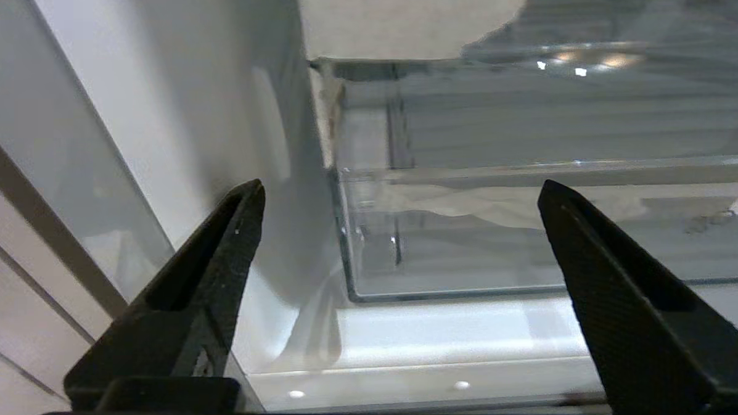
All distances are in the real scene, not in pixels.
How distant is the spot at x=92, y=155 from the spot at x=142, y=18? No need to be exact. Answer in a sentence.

The distance from the spot at x=142, y=18 to the spot at x=92, y=155 is 0.03 meters.

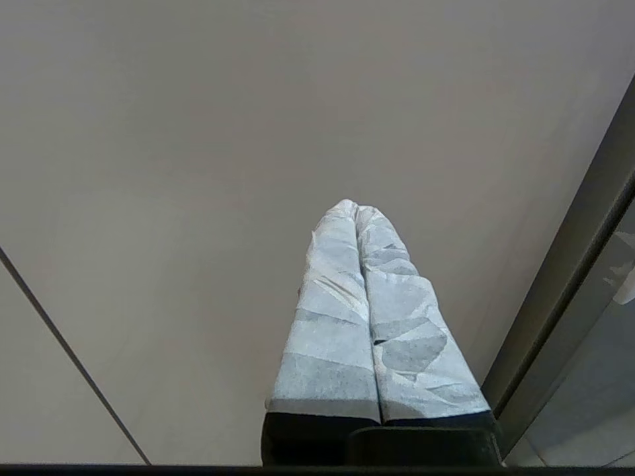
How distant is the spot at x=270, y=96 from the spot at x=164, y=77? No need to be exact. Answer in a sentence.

The distance from the spot at x=164, y=77 to the spot at x=270, y=96 is 0.06 meters.

